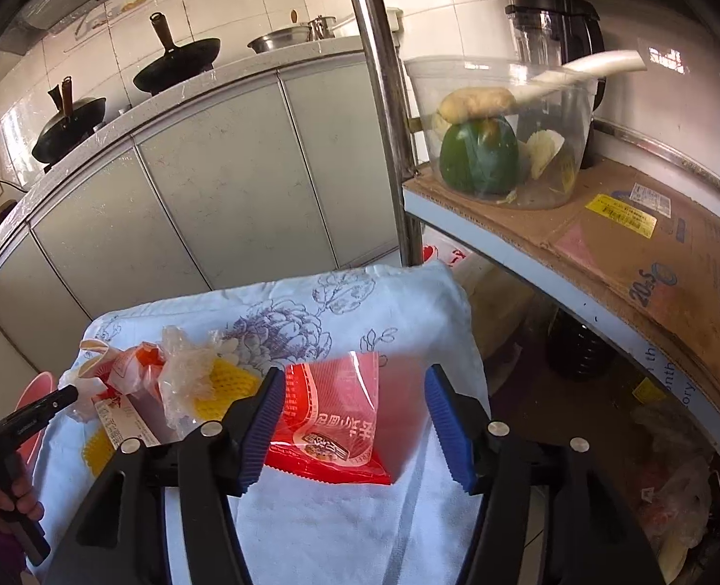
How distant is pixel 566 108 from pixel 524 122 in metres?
0.054

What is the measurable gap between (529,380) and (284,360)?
53.1 cm

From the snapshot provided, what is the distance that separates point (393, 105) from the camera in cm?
31.0

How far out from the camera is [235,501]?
6.06 inches

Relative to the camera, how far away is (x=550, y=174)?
0.250m

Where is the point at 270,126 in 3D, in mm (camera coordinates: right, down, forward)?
(-229, -428, 650)

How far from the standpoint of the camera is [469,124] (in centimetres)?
24.5

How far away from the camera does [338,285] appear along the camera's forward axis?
270 mm

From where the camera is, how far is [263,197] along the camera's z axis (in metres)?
0.747

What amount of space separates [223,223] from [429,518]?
0.788 metres

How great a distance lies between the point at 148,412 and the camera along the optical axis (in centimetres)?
20.5

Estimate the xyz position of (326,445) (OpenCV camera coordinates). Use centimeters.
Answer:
(-1.8, 8.4, 14.7)

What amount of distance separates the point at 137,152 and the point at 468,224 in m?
0.731

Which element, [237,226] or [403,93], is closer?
[403,93]

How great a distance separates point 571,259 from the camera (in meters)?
0.206

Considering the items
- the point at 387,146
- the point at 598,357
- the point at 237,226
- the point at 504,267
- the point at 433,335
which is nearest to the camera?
the point at 433,335

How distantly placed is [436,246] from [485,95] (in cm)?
59.4

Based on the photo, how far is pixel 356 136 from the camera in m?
0.786

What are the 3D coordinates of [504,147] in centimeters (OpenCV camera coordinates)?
(14.5, -14.5, 24.4)

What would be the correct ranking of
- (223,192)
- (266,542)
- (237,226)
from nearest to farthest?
(266,542), (223,192), (237,226)

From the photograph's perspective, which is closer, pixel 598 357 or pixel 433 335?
pixel 433 335

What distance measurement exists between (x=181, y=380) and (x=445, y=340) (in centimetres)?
20.1

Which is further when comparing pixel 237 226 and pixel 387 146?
pixel 237 226
